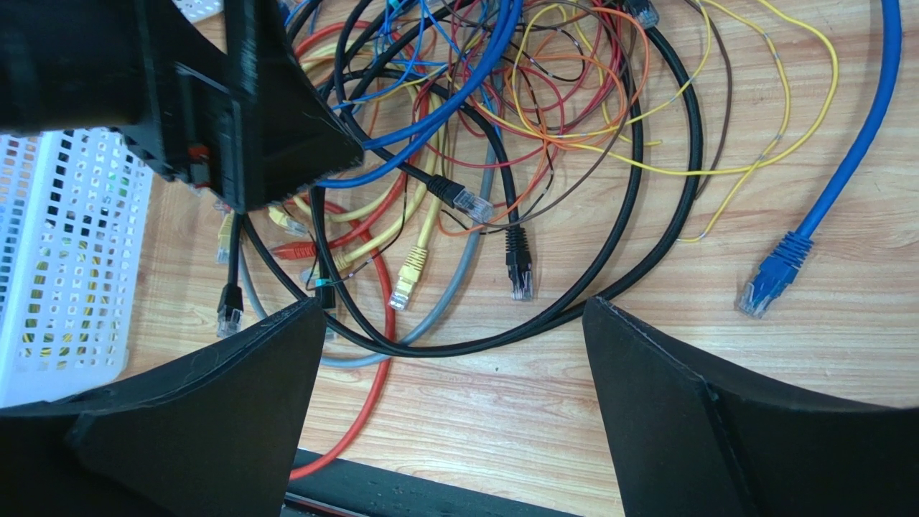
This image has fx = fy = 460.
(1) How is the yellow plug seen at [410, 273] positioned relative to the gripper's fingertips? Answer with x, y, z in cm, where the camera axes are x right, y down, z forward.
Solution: (-2.7, -0.6, 15.1)
